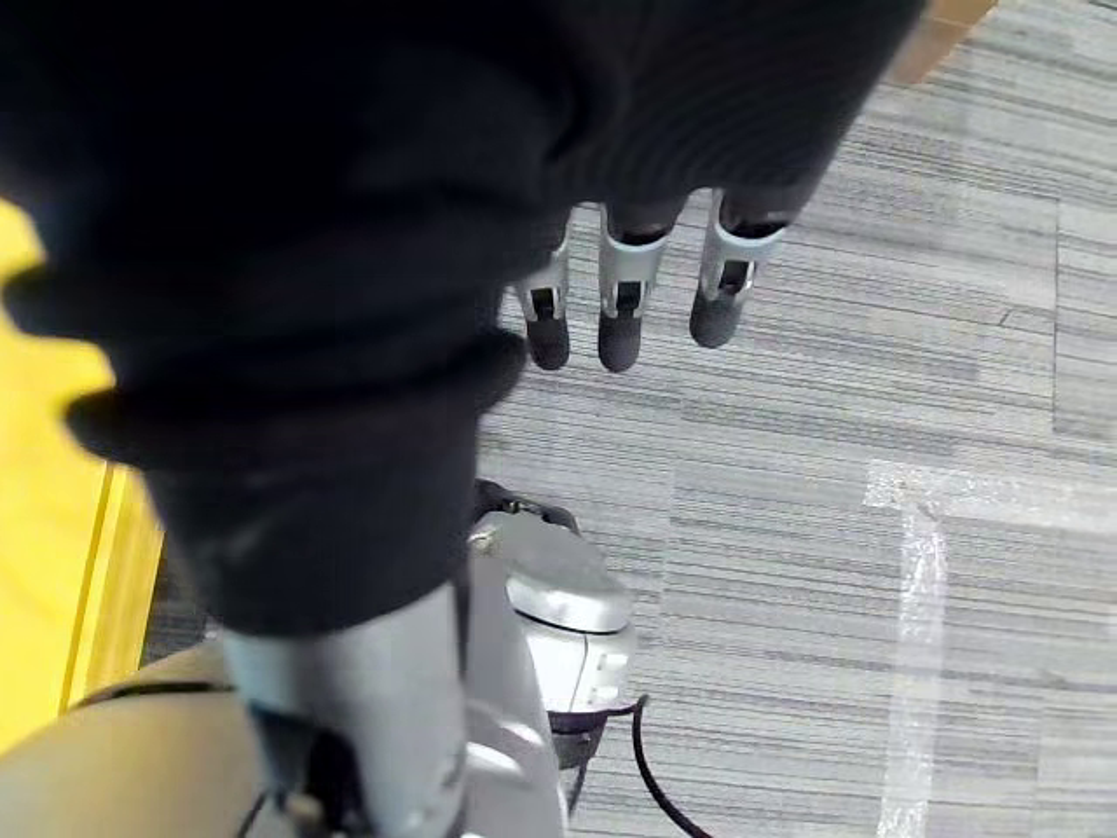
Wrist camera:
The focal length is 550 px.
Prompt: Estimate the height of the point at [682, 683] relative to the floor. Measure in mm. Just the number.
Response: 0

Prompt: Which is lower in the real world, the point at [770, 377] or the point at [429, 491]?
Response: point at [770, 377]

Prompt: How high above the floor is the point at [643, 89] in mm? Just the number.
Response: 533

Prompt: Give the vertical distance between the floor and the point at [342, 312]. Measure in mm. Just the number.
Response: 541

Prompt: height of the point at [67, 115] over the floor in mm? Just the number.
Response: 541

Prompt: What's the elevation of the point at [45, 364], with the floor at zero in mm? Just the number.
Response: 242

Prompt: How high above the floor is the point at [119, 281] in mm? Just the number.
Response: 542

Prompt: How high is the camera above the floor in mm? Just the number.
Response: 594

